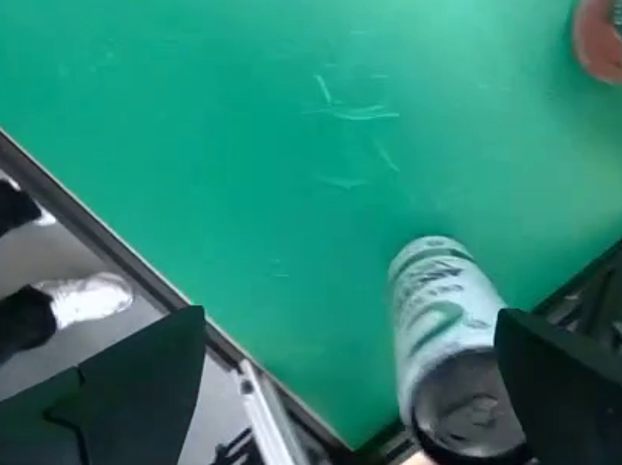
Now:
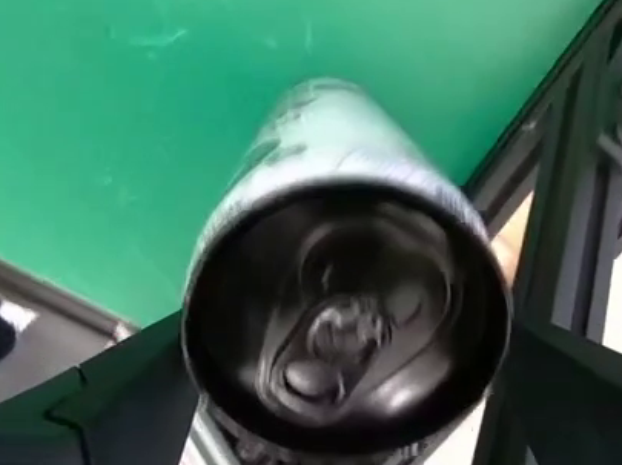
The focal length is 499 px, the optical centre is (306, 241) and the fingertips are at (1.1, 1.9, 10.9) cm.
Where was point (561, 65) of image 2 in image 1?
[598, 263]
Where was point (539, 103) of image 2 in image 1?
[579, 285]
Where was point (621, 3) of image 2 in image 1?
out of view
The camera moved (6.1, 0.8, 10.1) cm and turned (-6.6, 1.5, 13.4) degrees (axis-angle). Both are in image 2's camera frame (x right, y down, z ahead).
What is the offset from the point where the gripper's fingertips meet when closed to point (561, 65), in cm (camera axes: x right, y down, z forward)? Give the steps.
Same point in image 1: (598, 263)
Lens distortion: small
With the camera's turn undone = (598, 263) rotated by (6.6, -1.5, -13.4) degrees = (574, 140)
Parallax in y = 140 - 65 = 75 px
Pixels from centre = 140 - 241 = -101 px
Depth = (focal length * move down - pixels from centre * move ahead) / parallax = (499 * 0.8 - (-101) * 10.1) / 75 = (399.2 - (-1020.1)) / 75 = 1419.3 / 75 = 18.9 cm
Right of the camera ~ 9.8 cm
Down from the camera ~ -6.8 cm
From the fingertips = (right, down, depth) - fingertips = (9.8, -6.8, 18.9) - (1.1, 1.9, 10.9) = (8.7, -8.7, 8.0) cm
Would the fingertips close on that exact spot? no
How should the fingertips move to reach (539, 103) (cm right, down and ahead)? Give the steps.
Same point in image 1: (579, 285)
Lens distortion: small
With the camera's turn undone = (579, 285) rotated by (6.6, -1.5, -13.4) degrees = (559, 165)
Parallax in y = 165 - 103 = 62 px
Pixels from centre = 165 - 241 = -76 px
Depth = (focal length * move down - pixels from centre * move ahead) / parallax = (499 * 0.8 - (-76) * 10.1) / 62 = (399.2 - (-767.6)) / 62 = 1166.8 / 62 = 18.8 cm
Right of the camera = (x - centre x) * depth / focal length = (539 - 306) * 18.8 / 499 = 8.8 cm
Down from the camera = (y - centre y) * depth / focal length = (103 - 241) * 18.8 / 499 = -5.2 cm
From the fingertips = (right, down, depth) - fingertips = (8.8, -5.2, 18.8) - (1.1, 1.9, 10.9) = (7.7, -7.1, 7.9) cm
Would the fingertips close on that exact spot? no
